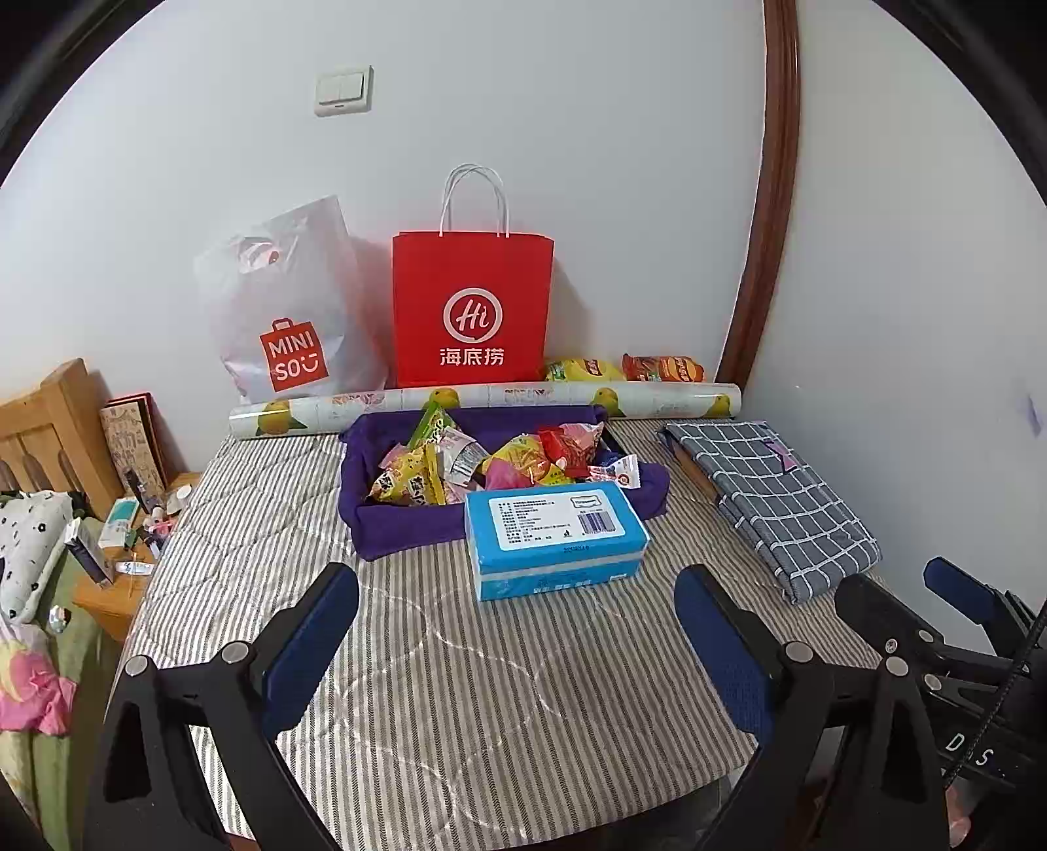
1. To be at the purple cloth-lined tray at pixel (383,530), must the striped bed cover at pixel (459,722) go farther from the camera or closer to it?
farther
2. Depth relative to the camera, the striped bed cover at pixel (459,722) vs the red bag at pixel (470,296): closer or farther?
closer
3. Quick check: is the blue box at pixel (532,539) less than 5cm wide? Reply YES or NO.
NO
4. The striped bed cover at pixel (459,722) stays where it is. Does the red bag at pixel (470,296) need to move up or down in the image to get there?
down
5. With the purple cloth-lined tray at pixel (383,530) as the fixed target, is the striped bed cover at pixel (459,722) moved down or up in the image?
up
